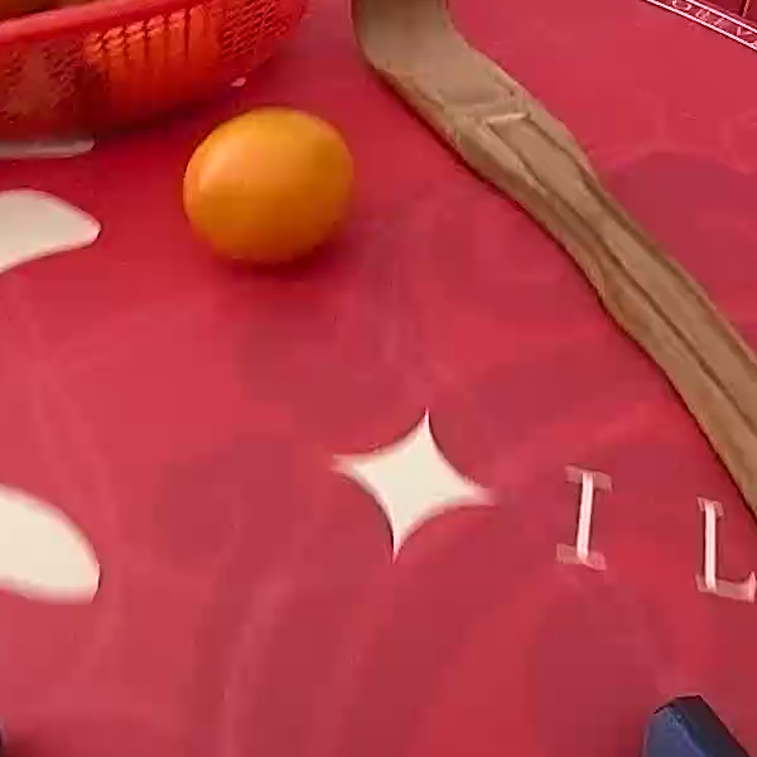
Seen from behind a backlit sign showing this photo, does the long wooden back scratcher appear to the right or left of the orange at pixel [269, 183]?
left
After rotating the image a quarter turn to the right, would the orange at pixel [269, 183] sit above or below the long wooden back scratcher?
above
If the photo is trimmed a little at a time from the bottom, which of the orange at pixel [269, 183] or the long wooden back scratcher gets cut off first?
the long wooden back scratcher
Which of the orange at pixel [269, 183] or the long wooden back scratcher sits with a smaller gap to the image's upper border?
the orange
